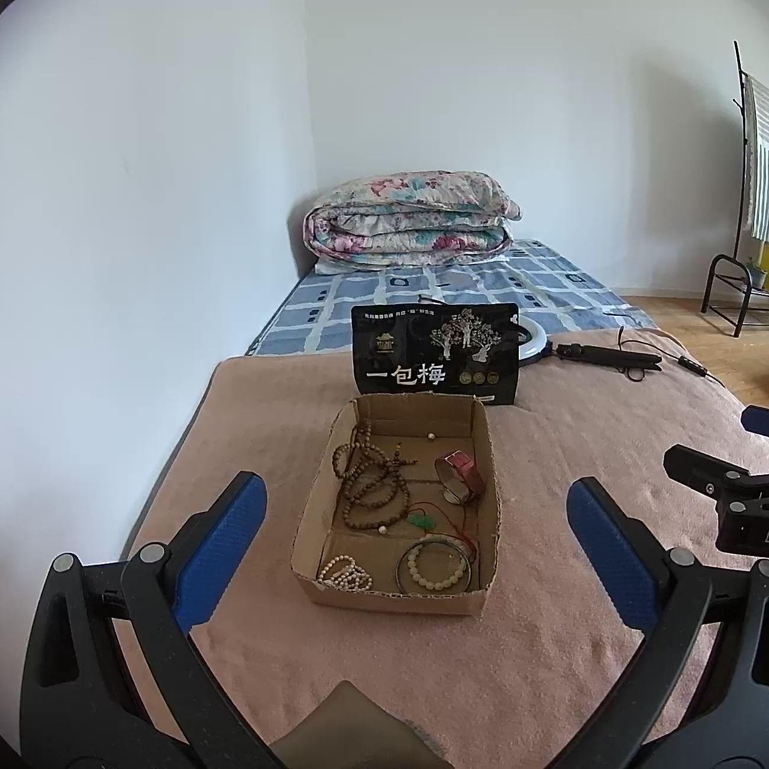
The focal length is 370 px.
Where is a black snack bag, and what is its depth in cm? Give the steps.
Pixel: (406, 348)
Opposite edges: (353, 354), (518, 354)
Apparent span = 518 − 353 = 165 px
Physical span ≈ 23.5 cm
Distance from the camera = focal length × physical span ÷ apparent span = 370 × 23.5 ÷ 165 = 52.7 cm
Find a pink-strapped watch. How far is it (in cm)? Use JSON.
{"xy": [459, 476], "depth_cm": 36.1}
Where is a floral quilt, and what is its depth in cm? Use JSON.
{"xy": [419, 217], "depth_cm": 115.4}
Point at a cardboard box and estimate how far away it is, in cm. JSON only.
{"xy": [403, 420], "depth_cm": 47.5}
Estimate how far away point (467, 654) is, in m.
0.240
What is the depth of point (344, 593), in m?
0.247
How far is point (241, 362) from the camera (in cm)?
65.0
